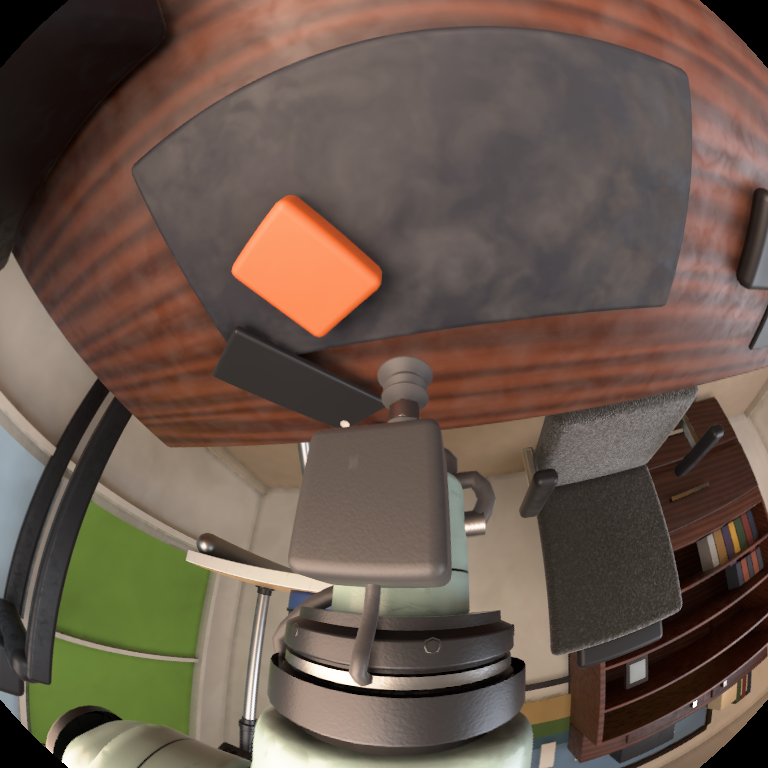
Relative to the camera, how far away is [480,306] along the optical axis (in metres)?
0.251

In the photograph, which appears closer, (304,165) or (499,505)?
(304,165)

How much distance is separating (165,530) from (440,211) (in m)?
1.968

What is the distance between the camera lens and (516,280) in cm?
22.8

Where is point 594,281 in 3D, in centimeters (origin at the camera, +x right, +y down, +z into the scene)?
(19.3, -9.4, 21.6)

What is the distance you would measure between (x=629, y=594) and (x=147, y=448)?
2484 mm

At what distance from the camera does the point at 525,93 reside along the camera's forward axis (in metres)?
0.116

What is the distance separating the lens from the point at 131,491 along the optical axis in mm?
1236

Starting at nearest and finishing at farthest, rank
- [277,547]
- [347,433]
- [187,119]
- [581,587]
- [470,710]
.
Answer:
[470,710] < [347,433] < [187,119] < [581,587] < [277,547]

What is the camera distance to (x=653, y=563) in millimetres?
626

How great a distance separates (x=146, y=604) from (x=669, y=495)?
3.116 metres

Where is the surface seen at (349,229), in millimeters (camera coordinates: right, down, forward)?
(-26, -118, 207)

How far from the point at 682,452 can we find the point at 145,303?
2.451 metres

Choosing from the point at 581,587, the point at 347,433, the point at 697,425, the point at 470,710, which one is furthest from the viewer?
the point at 697,425

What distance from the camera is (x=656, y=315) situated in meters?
0.249

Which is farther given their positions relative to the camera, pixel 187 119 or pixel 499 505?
pixel 499 505

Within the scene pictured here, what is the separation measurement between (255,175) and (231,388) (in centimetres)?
29.4

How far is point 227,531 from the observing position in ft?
6.438

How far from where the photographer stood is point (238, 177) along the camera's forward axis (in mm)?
171

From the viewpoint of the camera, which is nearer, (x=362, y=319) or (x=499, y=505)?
(x=362, y=319)

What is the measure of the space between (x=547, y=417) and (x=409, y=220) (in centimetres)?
73.3

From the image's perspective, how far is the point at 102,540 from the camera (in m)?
0.912

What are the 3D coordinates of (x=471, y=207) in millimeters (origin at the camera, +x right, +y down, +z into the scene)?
(64, -130, 187)
